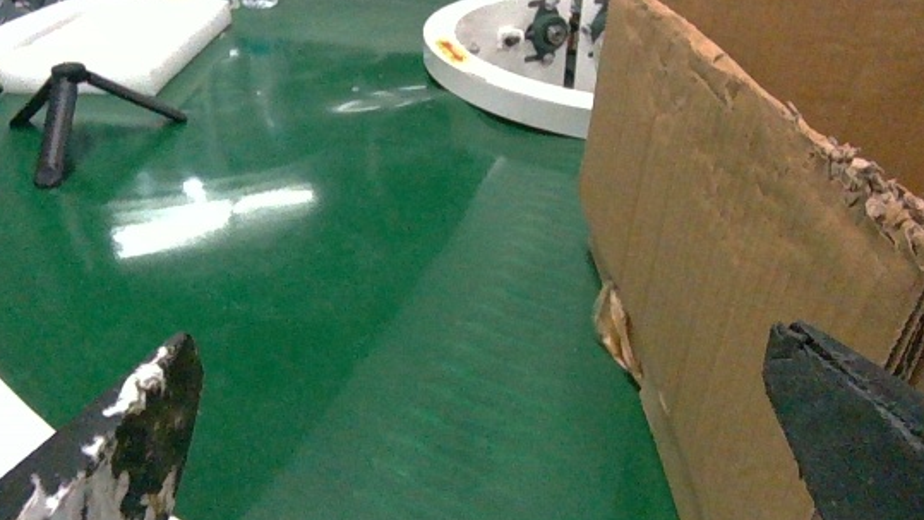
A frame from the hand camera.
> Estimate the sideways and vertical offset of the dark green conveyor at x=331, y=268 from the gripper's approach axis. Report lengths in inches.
left 3.0in; down 8.9in
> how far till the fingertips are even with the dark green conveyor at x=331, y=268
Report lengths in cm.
about 32.6cm
